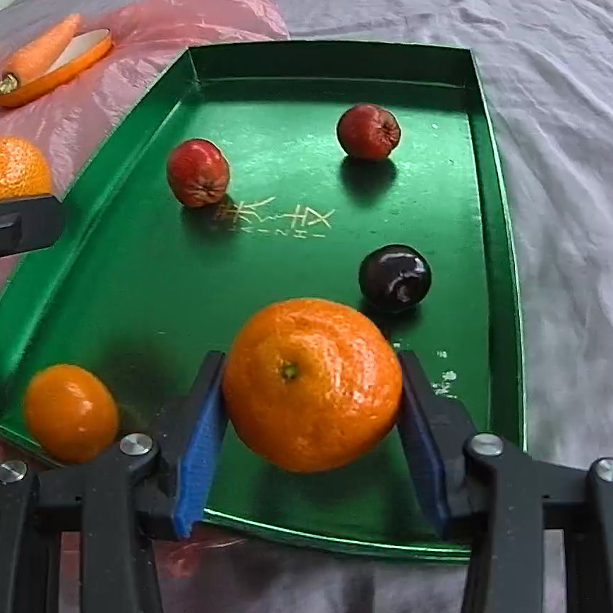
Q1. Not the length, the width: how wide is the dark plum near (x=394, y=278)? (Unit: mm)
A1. 29 millimeters.

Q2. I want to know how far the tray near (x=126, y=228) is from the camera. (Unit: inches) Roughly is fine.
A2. 9 inches.

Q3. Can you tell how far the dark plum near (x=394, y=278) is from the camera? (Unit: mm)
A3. 165 millimeters.

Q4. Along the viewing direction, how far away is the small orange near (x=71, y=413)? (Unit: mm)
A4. 129 millimeters.

